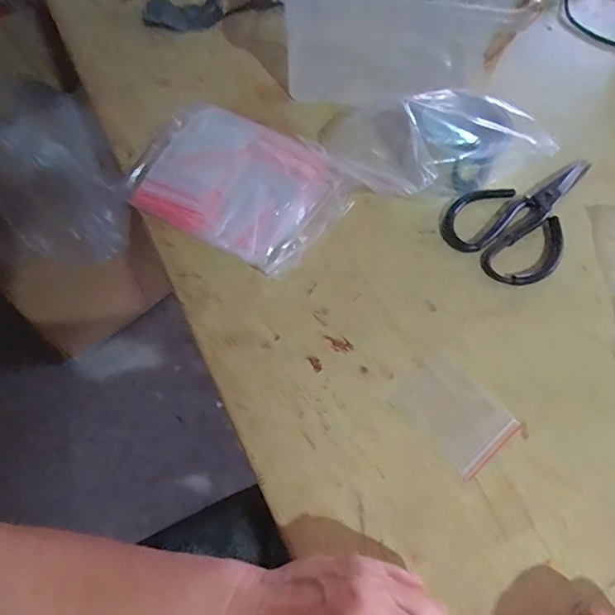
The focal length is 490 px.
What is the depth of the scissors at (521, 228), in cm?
46.6
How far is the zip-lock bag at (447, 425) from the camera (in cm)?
36.1
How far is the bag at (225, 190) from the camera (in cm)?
44.8
